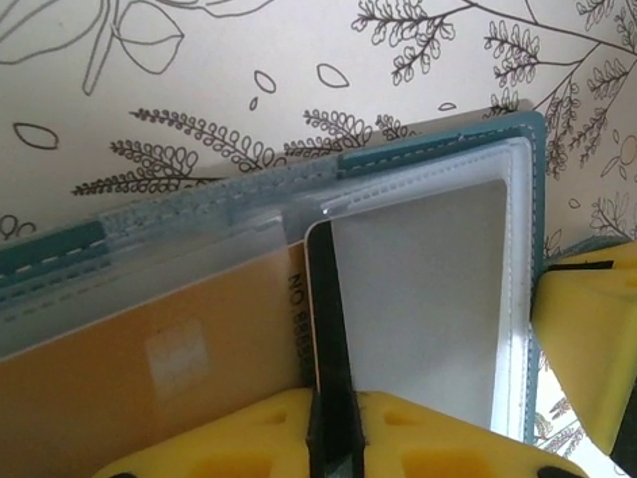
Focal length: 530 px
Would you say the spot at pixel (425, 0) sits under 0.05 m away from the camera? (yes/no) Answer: no
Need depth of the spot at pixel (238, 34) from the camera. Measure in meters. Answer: 0.081 m
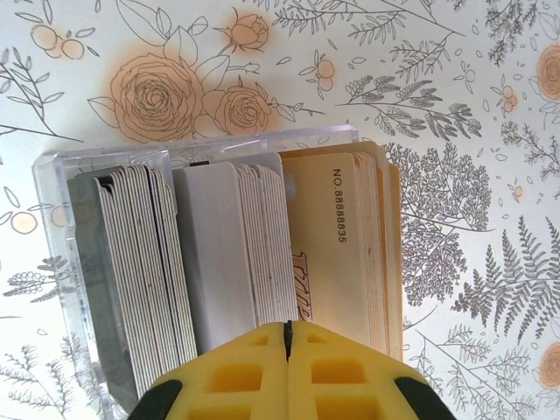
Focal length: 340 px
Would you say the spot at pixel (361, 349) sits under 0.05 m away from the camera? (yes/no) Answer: no
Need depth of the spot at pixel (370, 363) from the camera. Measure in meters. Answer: 0.068 m
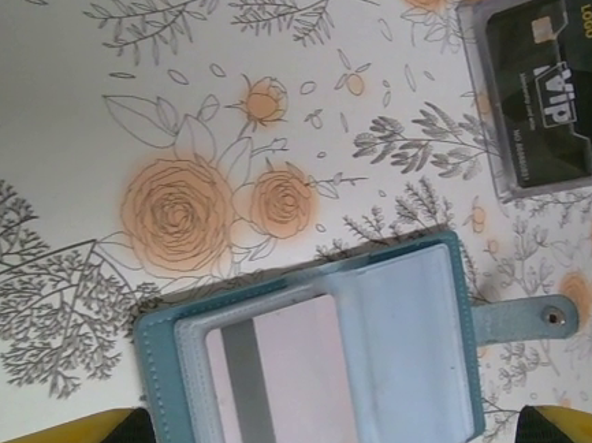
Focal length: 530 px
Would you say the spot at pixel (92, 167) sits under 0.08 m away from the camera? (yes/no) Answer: no
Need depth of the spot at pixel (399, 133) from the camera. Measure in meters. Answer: 0.246 m
